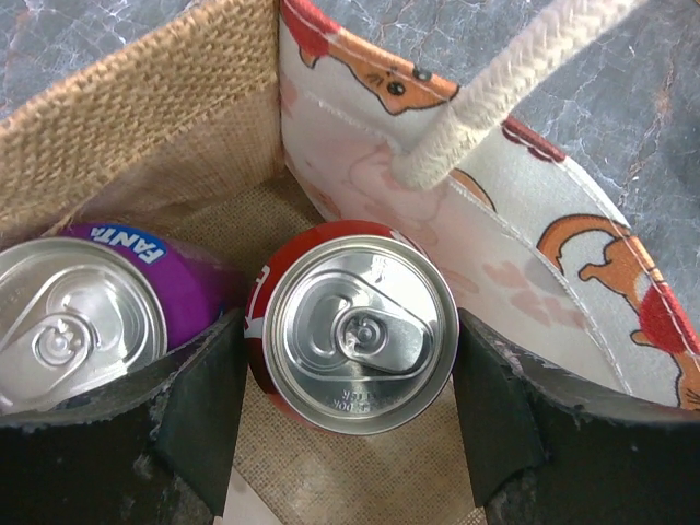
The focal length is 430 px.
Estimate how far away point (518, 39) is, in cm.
7.3
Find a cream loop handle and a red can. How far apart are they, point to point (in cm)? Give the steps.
Cream loop handle: at (570, 24), depth ≈ 6.5 cm
Red can: at (353, 325), depth ≈ 11.2 cm
Gap across the image ≈ 6.3 cm
Depth gap = 11.2 - 6.5 = 4.7 cm
Total distance = √(gap across the image² + depth gap²) = √(6.3² + 4.7²) = 7.9 cm
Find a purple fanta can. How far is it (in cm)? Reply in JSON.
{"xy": [195, 287], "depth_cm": 11.8}
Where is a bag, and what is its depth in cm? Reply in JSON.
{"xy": [159, 141], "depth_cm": 10.1}
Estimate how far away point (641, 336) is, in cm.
10.1
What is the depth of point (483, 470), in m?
0.104
